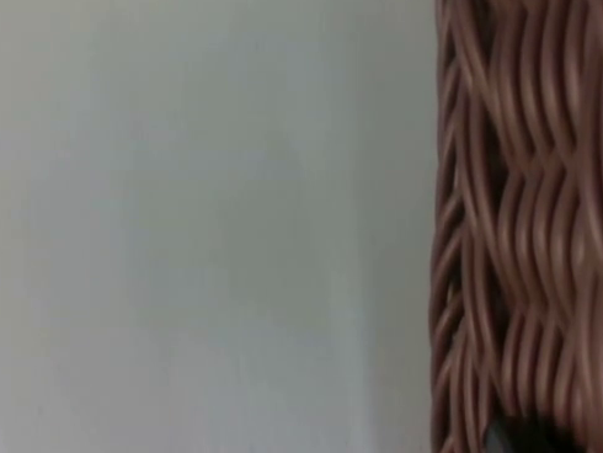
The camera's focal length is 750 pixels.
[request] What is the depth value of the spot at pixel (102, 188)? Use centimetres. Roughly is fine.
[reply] 23
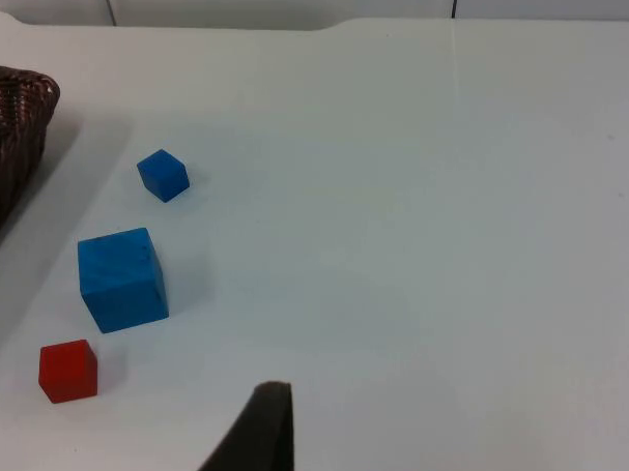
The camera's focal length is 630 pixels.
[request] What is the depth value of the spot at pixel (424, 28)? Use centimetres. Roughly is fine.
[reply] 72
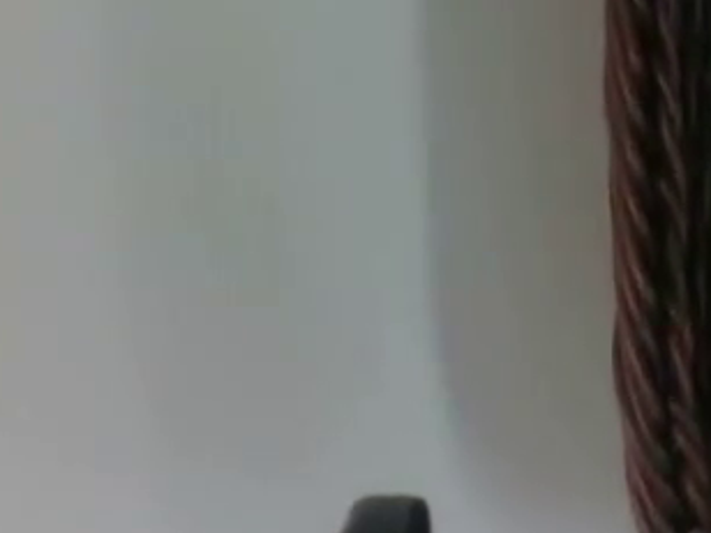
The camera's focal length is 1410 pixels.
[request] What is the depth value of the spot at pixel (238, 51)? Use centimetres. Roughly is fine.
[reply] 34
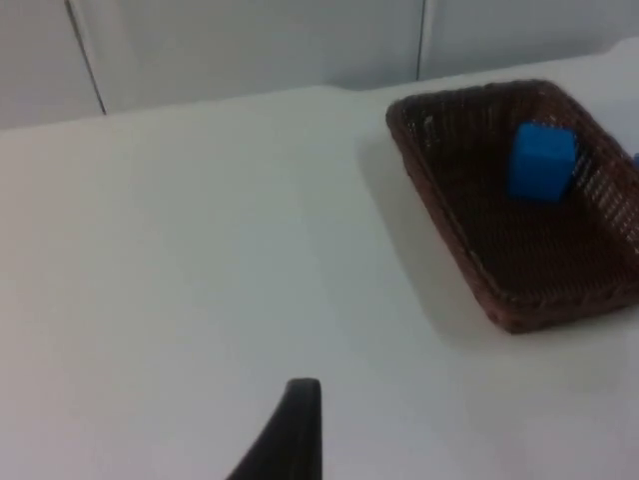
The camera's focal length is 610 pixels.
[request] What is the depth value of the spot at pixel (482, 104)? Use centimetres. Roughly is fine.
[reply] 64
